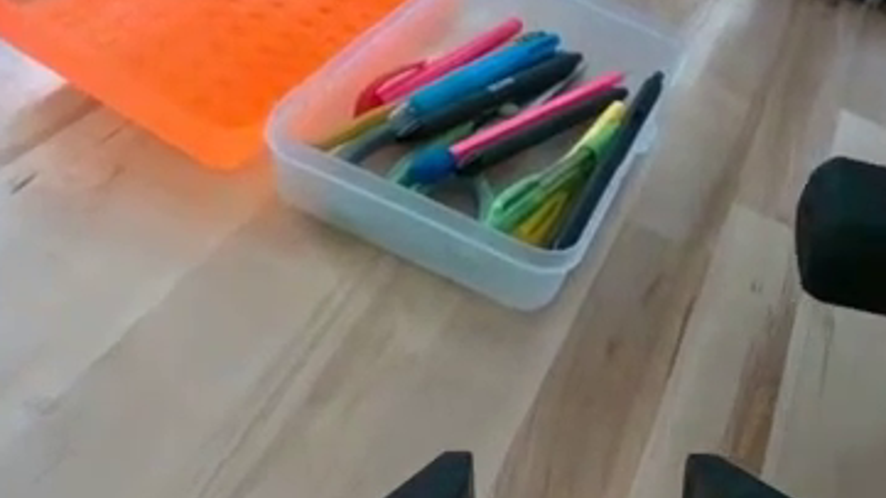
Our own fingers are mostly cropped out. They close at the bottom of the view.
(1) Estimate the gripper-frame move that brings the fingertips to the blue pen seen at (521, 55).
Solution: left: 0.4 in, up: 2.5 in, forward: 13.5 in
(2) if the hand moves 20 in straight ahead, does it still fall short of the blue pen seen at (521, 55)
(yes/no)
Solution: no
